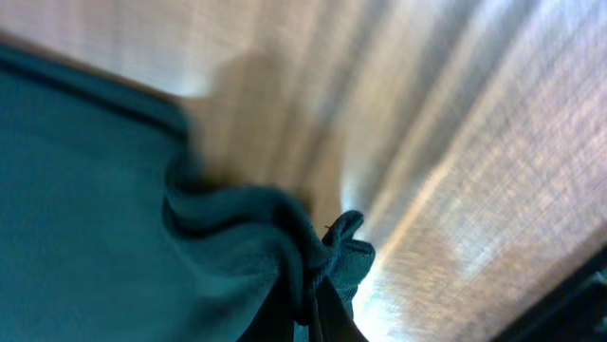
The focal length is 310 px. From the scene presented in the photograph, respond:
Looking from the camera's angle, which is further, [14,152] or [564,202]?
[564,202]

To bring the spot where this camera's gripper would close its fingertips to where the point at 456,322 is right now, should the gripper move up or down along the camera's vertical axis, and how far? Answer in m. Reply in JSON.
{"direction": "down", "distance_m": 0.037}

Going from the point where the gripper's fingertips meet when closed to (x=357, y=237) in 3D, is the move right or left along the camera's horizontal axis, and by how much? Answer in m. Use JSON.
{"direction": "right", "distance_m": 0.020}

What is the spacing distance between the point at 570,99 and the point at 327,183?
7.3 centimetres

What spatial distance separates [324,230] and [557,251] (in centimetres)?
9.4

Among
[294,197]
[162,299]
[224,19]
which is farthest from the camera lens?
[162,299]

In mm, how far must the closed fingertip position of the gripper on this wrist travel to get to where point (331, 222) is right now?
23

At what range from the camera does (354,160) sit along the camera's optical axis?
0.093 metres

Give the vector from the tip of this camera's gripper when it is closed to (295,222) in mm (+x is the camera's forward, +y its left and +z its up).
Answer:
(5, 1, 18)

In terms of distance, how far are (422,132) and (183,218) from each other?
0.254ft

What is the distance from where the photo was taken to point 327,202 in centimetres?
10.1

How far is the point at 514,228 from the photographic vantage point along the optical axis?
112 mm

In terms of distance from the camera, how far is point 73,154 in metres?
0.086

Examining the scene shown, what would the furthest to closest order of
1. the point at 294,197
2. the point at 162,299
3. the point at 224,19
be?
the point at 162,299, the point at 294,197, the point at 224,19

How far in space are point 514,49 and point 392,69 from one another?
3.1 cm

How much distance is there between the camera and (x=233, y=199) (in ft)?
0.313

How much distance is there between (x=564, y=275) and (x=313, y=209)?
0.376 feet

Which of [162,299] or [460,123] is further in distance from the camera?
[162,299]

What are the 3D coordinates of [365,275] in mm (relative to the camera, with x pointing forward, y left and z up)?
(122, -26, -42)

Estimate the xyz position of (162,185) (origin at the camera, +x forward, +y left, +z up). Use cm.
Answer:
(9.2, 4.1, -0.5)

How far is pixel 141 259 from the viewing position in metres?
0.108

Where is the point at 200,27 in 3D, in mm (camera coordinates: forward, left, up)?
(72, 23, 33)

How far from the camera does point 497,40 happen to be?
76 millimetres

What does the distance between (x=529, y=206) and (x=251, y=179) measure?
0.096 meters

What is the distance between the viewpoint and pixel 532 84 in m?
0.083

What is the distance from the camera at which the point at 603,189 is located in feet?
0.341
